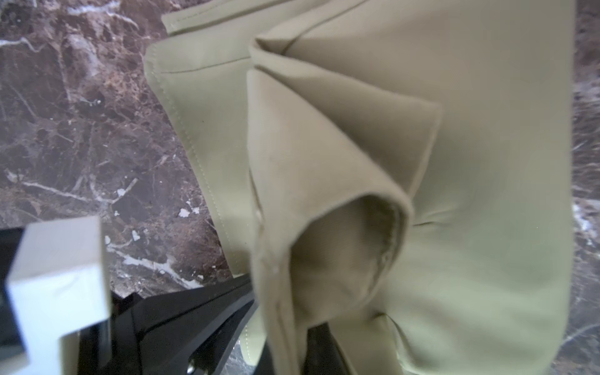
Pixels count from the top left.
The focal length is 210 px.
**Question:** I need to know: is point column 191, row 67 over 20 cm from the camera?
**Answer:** No

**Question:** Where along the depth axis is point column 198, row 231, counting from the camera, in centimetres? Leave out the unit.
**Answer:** 17.7

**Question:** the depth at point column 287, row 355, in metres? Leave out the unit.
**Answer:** 0.061

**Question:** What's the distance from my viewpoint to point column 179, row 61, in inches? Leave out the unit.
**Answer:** 5.4

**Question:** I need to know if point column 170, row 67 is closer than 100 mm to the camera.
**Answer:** No

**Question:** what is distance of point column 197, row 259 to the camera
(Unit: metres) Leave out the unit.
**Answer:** 0.185

